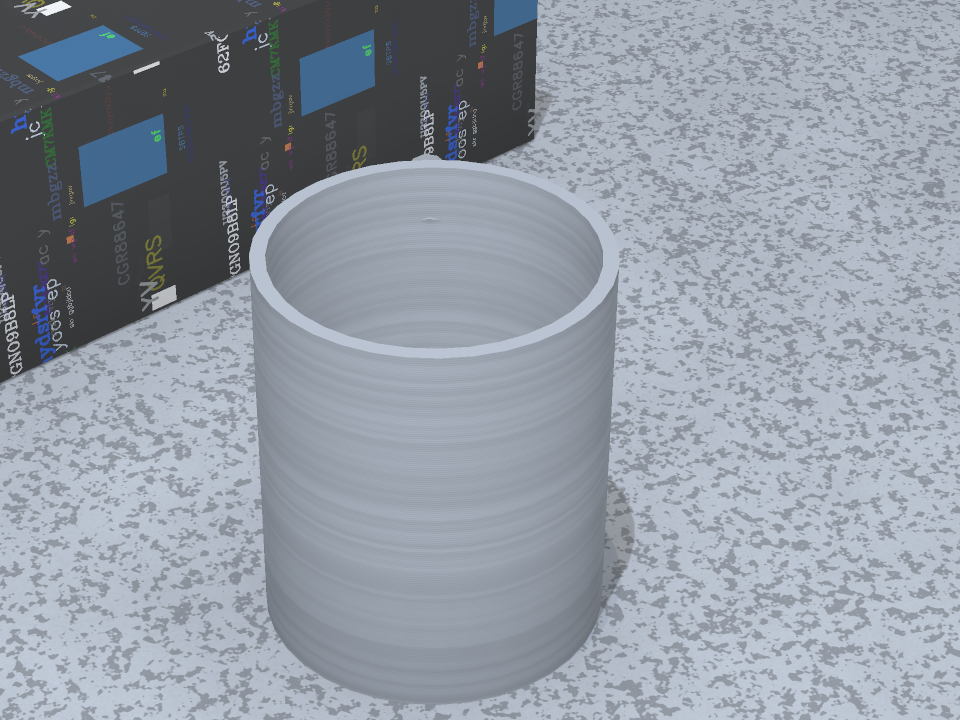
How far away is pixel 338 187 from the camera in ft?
1.534

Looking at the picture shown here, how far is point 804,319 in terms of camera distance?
22.73 inches

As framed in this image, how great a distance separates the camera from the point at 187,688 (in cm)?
46.8

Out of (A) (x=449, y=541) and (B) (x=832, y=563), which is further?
(B) (x=832, y=563)

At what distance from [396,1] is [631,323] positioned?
0.321ft

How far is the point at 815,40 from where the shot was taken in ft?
2.288

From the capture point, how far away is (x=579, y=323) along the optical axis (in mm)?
429

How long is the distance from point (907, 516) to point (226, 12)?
0.640 feet

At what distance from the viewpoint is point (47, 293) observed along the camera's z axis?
1.800 feet

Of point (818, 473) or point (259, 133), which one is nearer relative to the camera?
point (818, 473)

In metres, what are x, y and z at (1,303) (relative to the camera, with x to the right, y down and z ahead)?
(-0.108, -0.013, 0.540)

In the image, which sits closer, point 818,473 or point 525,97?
point 818,473

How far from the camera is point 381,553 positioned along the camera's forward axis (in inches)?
17.54

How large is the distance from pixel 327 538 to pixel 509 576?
1.38 inches

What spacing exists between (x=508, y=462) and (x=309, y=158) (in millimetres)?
175

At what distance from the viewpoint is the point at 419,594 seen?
1.475ft

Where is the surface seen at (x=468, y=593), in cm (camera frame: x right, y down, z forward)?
(-0.2, 4.4, 45.0)
